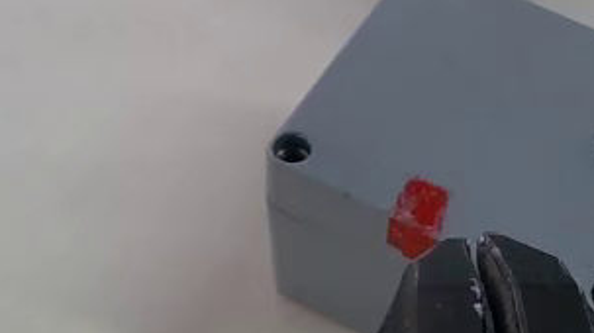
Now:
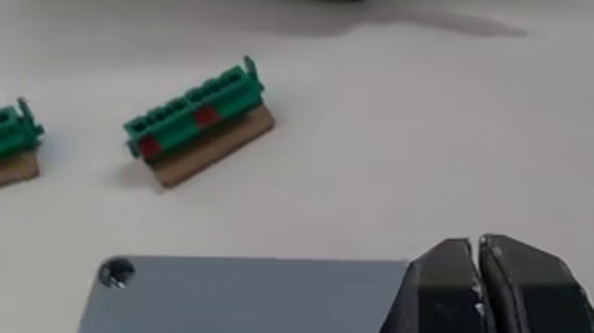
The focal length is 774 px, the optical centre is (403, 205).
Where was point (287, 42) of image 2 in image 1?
out of view
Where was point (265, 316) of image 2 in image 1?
[542, 51]
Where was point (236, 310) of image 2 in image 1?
[518, 37]
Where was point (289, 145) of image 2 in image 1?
out of view
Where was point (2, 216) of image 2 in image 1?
out of view
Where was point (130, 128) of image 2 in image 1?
out of view
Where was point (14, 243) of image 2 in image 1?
out of view
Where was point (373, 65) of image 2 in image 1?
out of view
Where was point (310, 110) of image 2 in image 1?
out of view
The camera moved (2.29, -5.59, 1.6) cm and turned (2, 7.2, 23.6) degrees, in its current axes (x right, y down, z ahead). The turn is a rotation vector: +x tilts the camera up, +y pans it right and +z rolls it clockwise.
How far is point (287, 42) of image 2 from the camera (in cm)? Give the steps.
Same point in image 1: out of view, so can't triangulate
Depth by eye ≈ 28.6 cm
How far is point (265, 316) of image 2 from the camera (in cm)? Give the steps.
Same point in image 1: (542, 51)
Lens distortion: small
Corrected for the turn = (542, 51) rotated by (-2, -7.2, -23.6) degrees = (379, 57)
Shift in y = 57 − 316 = -259 px
Pixels from centre = 57 − 205 = -148 px
Depth = (focal length × move down − pixels from centre × move ahead) / shift = (774 × (-5.59) − (-148) × 1.6) / (-259) = (-4326.66 − (-236.8)) / (-259) = -4089.86 / (-259) = 15.8 cm
